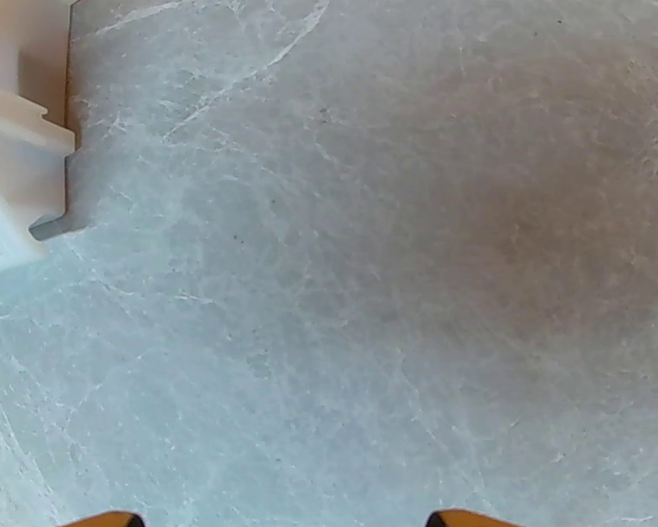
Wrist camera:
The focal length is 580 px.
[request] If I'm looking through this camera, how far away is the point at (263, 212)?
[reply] 0.204 m
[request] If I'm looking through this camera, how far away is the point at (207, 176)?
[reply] 0.214 m
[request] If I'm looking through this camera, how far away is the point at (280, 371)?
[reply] 0.194 m
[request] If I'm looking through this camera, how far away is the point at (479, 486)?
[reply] 0.166 m
